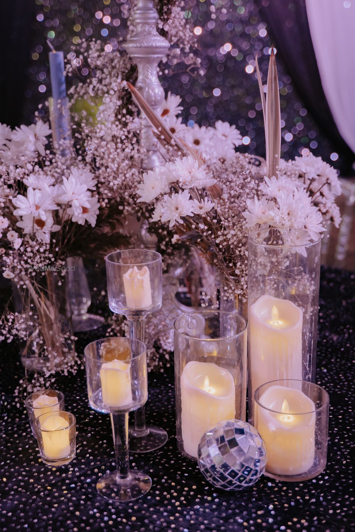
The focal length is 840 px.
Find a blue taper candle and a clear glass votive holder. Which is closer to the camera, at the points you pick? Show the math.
Blue taper candle: pixel (59, 103), depth ≈ 141.9 cm
Clear glass votive holder: pixel (208, 374), depth ≈ 113.2 cm
Comparison: 113.2 < 141.9
Closer: clear glass votive holder
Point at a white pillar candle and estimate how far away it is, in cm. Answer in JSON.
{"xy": [274, 341], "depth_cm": 112.8}
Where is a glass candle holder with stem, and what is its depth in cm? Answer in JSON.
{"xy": [136, 307], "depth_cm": 113.5}
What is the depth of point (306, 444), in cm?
106.2
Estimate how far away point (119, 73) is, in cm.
141.6
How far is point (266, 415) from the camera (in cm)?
106.5
